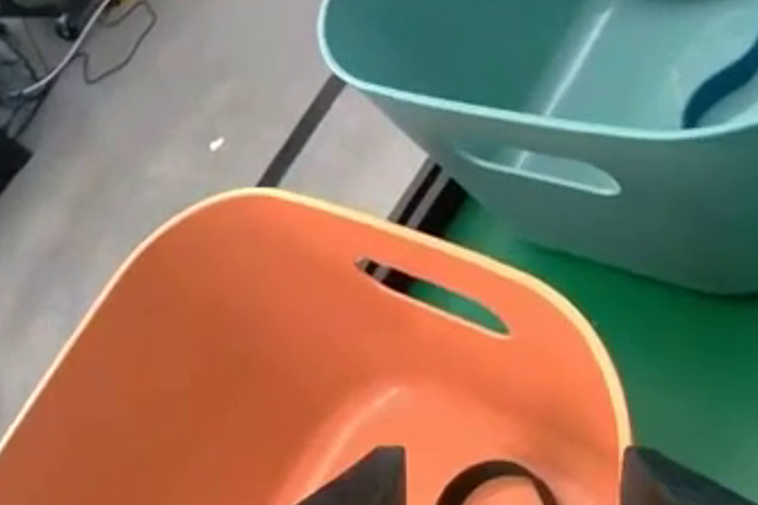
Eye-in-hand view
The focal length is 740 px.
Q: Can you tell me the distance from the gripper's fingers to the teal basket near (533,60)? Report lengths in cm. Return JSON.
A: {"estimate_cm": 28.2}
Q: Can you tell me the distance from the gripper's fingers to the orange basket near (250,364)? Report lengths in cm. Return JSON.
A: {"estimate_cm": 19.9}
